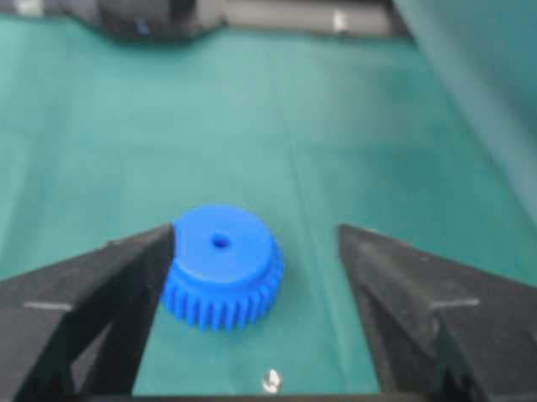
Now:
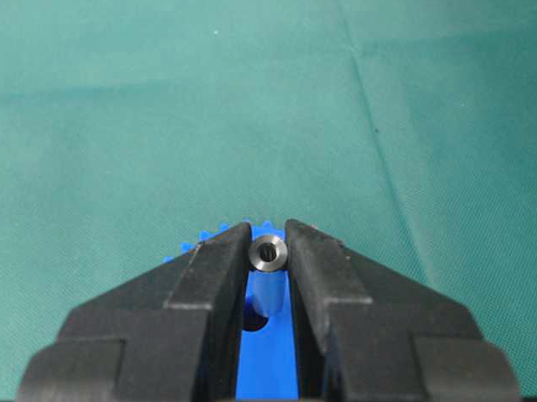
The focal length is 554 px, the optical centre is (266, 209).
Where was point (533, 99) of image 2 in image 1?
[404, 200]
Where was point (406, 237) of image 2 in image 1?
[327, 251]
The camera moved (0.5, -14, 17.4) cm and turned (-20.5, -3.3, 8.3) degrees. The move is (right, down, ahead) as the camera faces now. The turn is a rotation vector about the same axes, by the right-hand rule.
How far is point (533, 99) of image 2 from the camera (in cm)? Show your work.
Match in image 1: (404, 200)
Lens distortion: small
Corrected for the turn = (404, 200) rotated by (20.5, 3.3, -8.3) degrees = (433, -35)
Parallax in y = -35 - 99 = -134 px
Pixels from centre = -35 - 209 = -244 px
Depth = (focal length * move down - pixels from centre * move ahead) / parallax = (554 * (-14) - (-244) * 17.4) / (-134) = (-7756 - (-4245.6)) / (-134) = -3510.4 / (-134) = 26.2 cm
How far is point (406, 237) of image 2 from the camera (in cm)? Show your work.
Match in image 1: (327, 251)
Lens distortion: small
Corrected for the turn = (327, 251) rotated by (20.5, 3.3, -8.3) degrees = (354, 36)
Parallax in y = 36 - 237 = -201 px
Pixels from centre = 36 - 209 = -173 px
Depth = (focal length * move down - pixels from centre * move ahead) / parallax = (554 * (-14) - (-173) * 17.4) / (-201) = (-7756 - (-3010.2)) / (-201) = -4745.8 / (-201) = 23.6 cm
